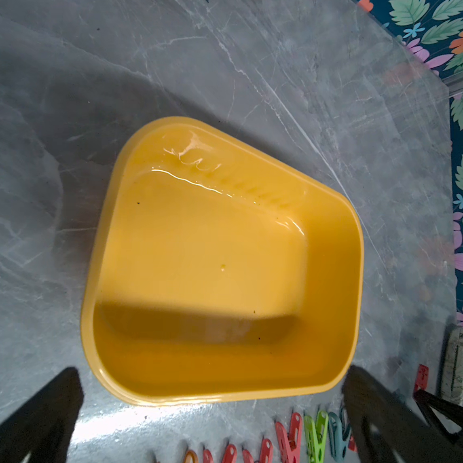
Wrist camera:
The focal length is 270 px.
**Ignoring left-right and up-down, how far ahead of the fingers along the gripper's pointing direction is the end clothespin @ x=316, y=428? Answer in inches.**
4.6 inches

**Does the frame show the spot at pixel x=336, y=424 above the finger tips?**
no

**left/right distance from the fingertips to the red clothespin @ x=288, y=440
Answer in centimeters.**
7.4 centimeters right

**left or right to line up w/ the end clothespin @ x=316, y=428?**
right

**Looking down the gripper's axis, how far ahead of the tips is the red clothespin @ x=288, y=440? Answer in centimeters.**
9.7 centimeters

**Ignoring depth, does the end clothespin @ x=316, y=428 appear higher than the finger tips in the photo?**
no

